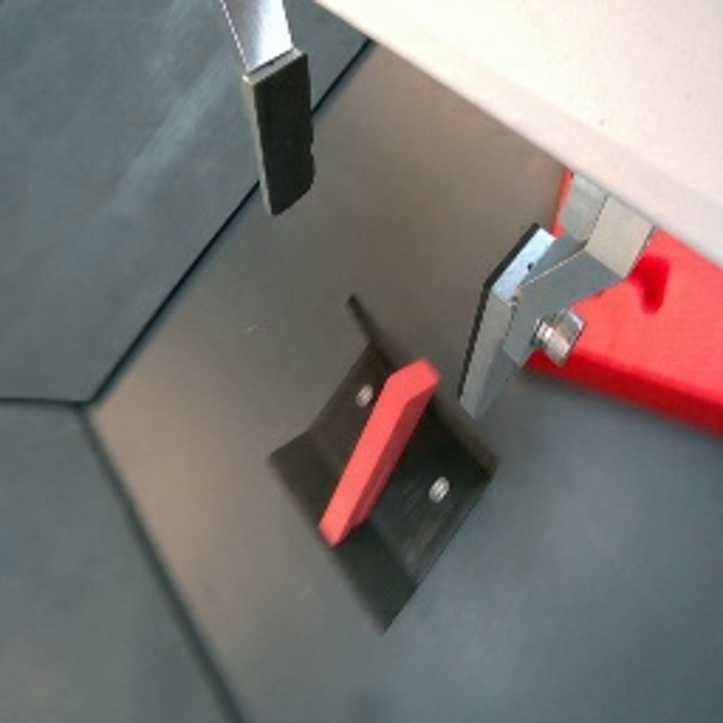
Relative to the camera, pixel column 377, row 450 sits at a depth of 258 millimetres.
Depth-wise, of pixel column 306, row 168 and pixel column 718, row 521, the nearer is pixel column 306, row 168.
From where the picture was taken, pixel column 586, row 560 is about 288 millimetres away.
